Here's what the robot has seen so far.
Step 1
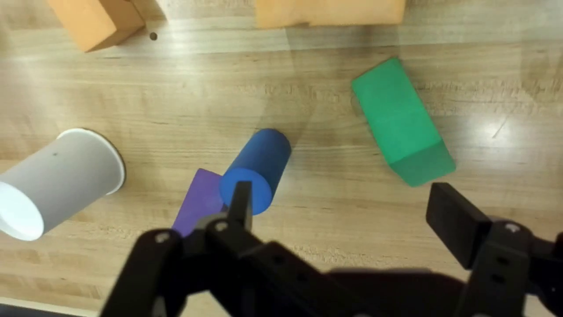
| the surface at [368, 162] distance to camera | 10.9 in |
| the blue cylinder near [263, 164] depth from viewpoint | 8.6 in |
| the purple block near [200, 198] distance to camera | 11.7 in |
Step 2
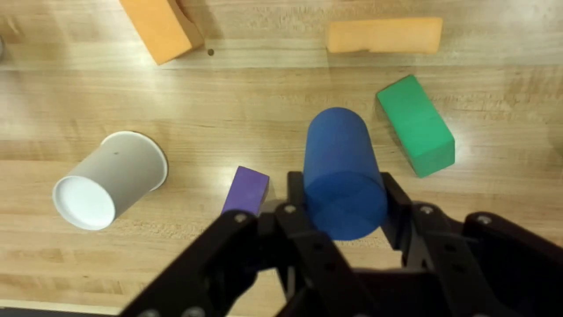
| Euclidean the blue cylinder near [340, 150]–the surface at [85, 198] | 9.9 in |
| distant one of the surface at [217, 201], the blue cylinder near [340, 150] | the surface at [217, 201] |
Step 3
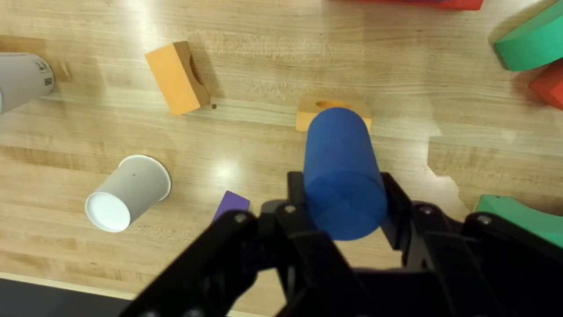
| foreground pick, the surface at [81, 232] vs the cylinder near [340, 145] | the cylinder near [340, 145] |
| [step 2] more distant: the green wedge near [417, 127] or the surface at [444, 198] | the surface at [444, 198] |
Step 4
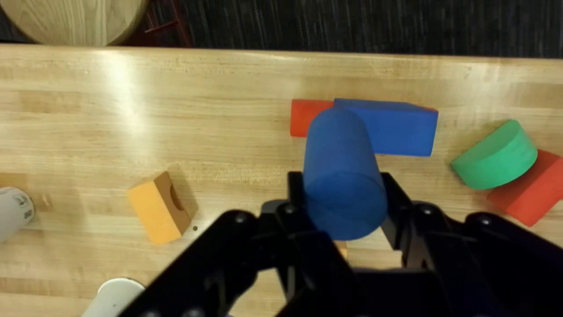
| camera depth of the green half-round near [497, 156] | 13.1 in |
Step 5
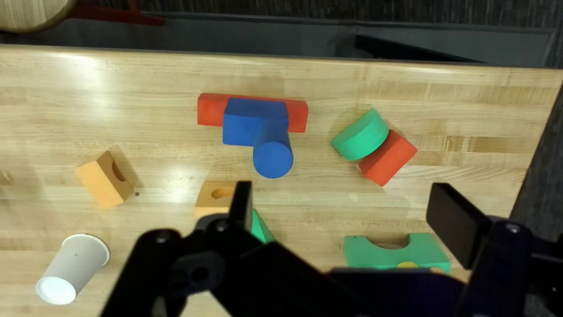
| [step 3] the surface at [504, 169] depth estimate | 15.6 in |
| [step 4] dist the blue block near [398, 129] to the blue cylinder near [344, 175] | 5.4 in |
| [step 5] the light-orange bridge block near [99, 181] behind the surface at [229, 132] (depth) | 4.0 in |
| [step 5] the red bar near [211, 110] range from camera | 16.7 in |
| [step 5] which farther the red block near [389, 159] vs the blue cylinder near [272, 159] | the red block |
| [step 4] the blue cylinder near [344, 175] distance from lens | 5.6 in |
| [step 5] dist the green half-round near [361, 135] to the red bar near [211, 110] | 8.2 in |
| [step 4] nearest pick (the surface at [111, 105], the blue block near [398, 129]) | the blue block near [398, 129] |
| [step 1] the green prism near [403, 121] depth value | 8.3 in |
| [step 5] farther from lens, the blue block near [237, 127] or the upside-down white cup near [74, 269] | the upside-down white cup |
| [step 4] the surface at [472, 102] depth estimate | 14.1 in |
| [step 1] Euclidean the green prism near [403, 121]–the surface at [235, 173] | 4.5 in |
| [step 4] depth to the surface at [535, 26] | 48.3 in |
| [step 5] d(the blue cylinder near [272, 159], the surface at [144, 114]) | 10.6 in |
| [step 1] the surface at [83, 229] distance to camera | 15.2 in |
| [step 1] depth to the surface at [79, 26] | 9.2 in |
